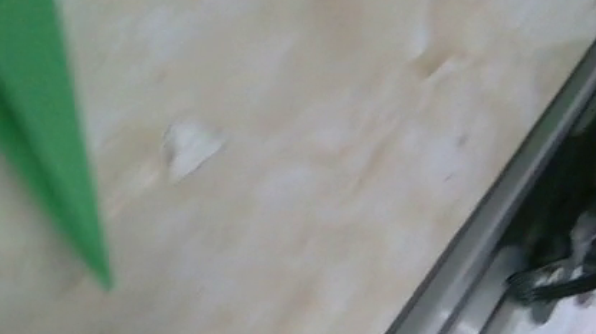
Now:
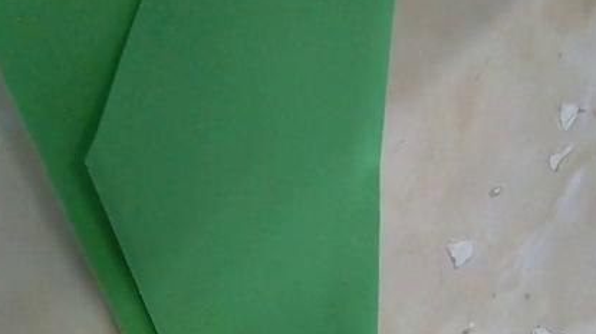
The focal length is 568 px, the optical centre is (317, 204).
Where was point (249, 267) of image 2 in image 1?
out of view
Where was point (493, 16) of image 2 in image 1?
out of view
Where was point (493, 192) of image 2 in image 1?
out of view
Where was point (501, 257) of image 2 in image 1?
[114, 18]
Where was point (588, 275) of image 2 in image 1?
[259, 82]
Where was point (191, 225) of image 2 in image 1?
out of view
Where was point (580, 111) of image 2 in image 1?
out of view
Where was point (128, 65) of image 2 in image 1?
out of view
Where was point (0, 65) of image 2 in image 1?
out of view
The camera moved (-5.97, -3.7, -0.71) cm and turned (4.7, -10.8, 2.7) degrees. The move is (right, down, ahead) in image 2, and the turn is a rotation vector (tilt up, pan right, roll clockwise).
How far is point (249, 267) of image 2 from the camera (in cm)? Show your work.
In image 1: out of view, so can't triangulate
Depth ≈ 8.2 cm
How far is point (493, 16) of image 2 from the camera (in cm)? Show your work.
In image 1: out of view, so can't triangulate
Depth ≈ 11.5 cm
